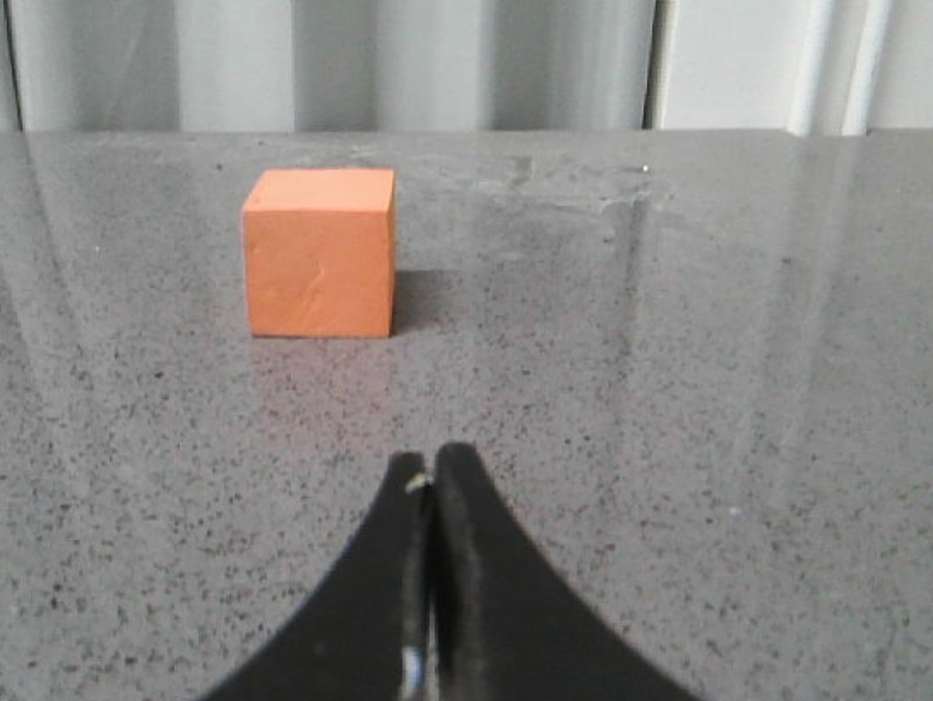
(1) how wide the orange cube at pixel column 319, row 225 is (inches)?
Solution: About 2.4 inches, judging by the image.
(2) Work out how far the orange cube at pixel column 319, row 225 is from the camera's viewpoint. (Unit: inches)
Solution: Roughly 13.8 inches from the viewpoint.
